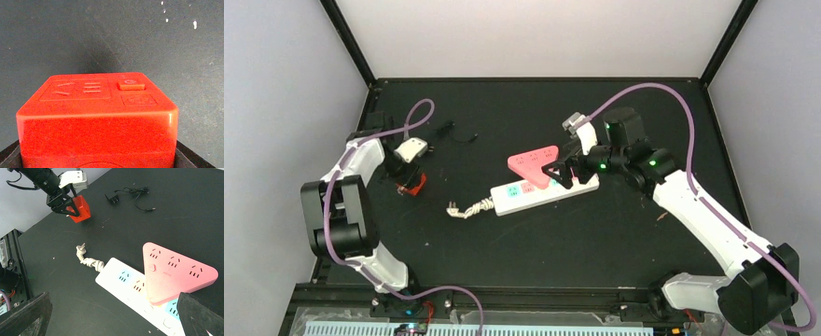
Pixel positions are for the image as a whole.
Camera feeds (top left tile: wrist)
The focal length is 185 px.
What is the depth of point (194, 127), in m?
0.15
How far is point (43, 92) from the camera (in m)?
0.08
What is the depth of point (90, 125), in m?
0.06
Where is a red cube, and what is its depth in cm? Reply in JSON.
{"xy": [99, 126], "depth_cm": 6.2}
